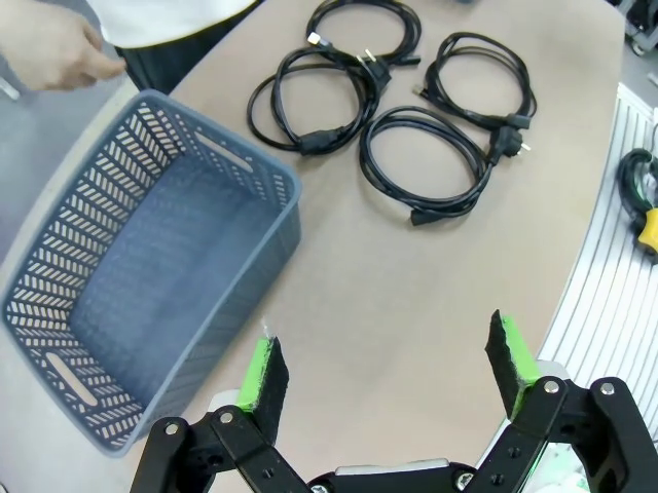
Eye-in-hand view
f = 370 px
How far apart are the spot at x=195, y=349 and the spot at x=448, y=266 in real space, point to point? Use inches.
11.1
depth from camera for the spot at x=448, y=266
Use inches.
16.2
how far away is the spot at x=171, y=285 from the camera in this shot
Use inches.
16.2
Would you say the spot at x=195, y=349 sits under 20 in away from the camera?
yes
